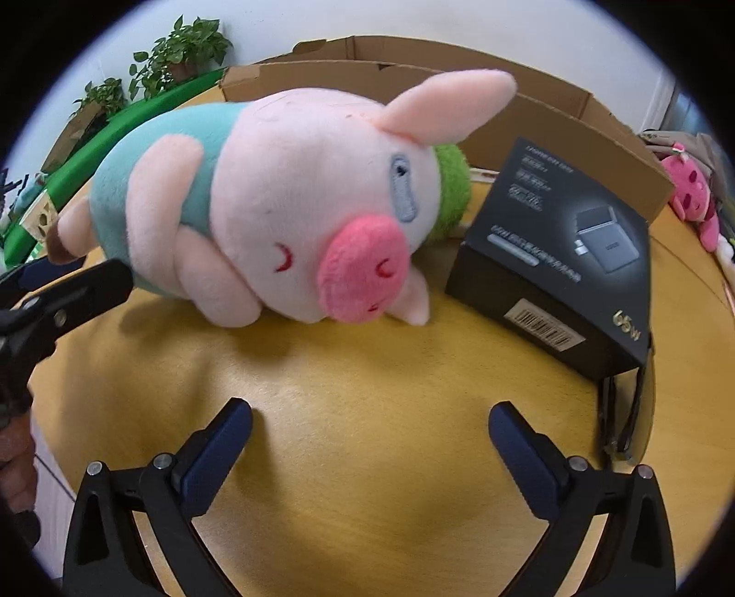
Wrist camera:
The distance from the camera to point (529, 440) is 0.078 m.
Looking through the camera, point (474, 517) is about 0.101 m away.
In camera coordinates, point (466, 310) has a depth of 0.147 m.
